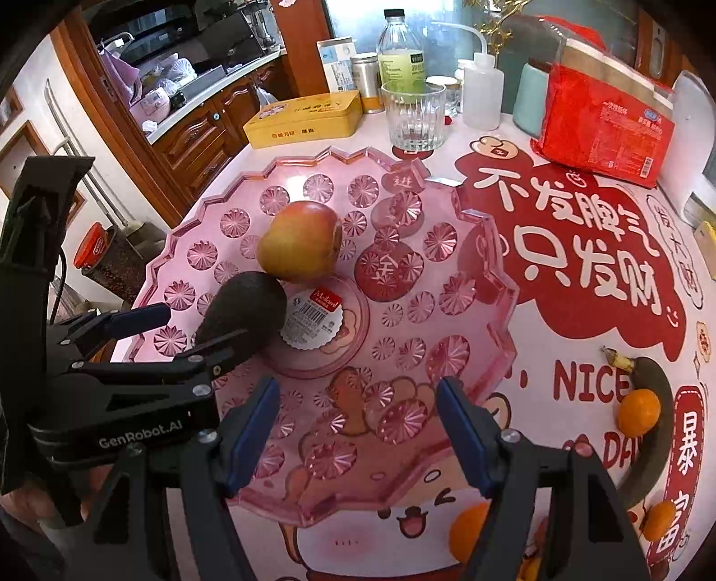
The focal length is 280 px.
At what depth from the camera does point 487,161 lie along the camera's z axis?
30.2cm

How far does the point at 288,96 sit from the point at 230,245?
6.370 feet

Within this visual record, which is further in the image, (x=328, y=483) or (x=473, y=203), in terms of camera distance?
(x=473, y=203)

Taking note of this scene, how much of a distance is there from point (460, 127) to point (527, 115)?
0.12m

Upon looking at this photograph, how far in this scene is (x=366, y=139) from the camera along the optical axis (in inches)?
14.24

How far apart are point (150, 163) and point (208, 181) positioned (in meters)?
0.40

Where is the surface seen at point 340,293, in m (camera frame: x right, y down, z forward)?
(-0.014, 0.003, 0.225)

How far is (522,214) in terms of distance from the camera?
248mm

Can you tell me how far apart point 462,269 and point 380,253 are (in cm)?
7.8

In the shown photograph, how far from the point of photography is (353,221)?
0.777 feet

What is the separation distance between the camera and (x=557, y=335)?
0.587 ft

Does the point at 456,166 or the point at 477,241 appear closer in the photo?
the point at 477,241

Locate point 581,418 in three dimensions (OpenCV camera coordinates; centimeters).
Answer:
(17.1, 9.4, 14.1)

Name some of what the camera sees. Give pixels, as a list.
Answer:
- banana [659,441]

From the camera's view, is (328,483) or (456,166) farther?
(456,166)

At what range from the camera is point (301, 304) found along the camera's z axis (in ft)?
0.74

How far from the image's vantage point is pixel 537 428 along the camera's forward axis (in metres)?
0.15

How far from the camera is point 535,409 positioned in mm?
155
